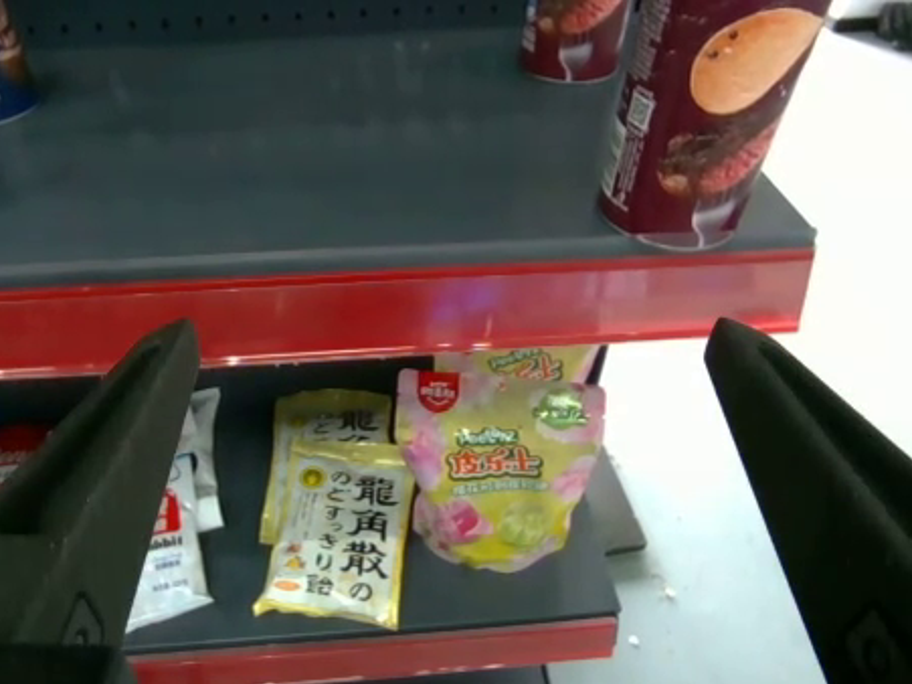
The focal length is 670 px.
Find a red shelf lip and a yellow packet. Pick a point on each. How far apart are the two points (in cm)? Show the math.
Red shelf lip: pixel (33, 332), depth ≈ 29.8 cm
Yellow packet: pixel (340, 549), depth ≈ 65.5 cm
Difference across the image ≈ 22.5 cm
Depth difference = 65.5 − 29.8 = 35.7 cm
Distance = √(difference across the image² + depth difference²) = √(22.5² + 35.7²) = 42.2 cm
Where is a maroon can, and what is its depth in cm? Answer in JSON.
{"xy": [720, 49], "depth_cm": 25.0}
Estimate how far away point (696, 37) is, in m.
0.250
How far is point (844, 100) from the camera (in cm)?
224.5
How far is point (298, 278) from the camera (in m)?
0.300
